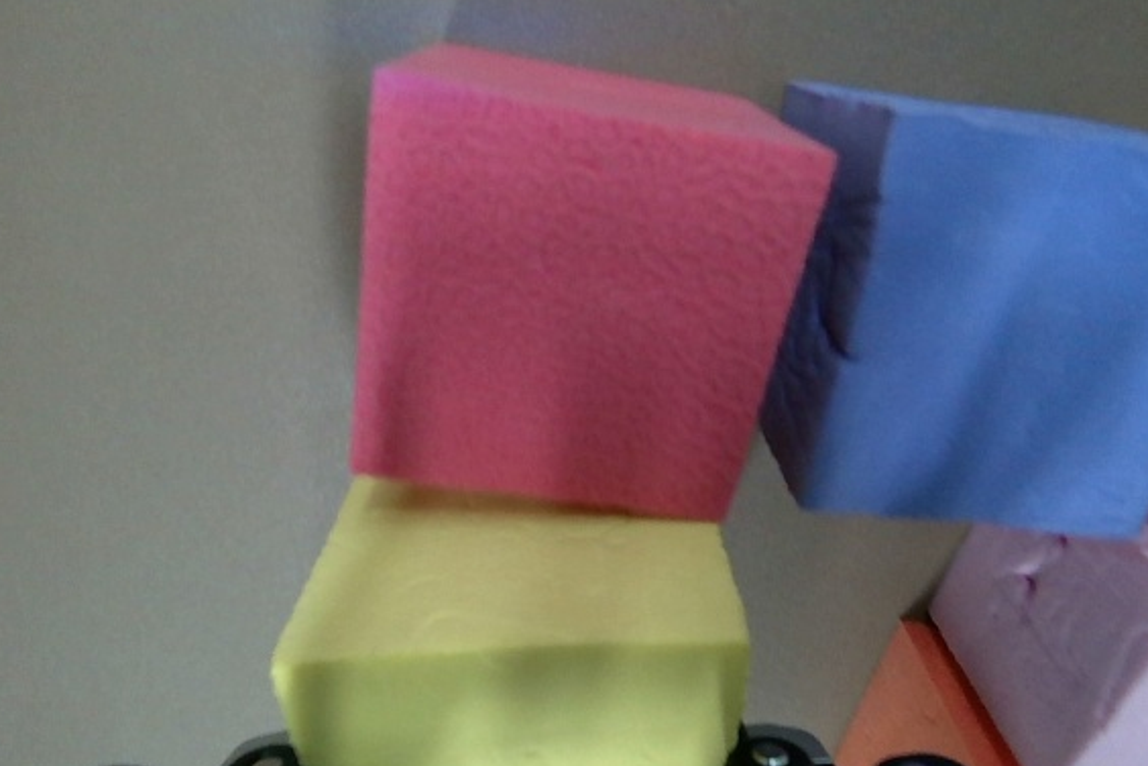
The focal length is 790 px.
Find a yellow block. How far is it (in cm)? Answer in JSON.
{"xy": [511, 675], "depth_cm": 10.1}
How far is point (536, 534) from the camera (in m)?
0.120
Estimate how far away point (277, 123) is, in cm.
15.4
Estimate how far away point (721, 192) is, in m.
0.100
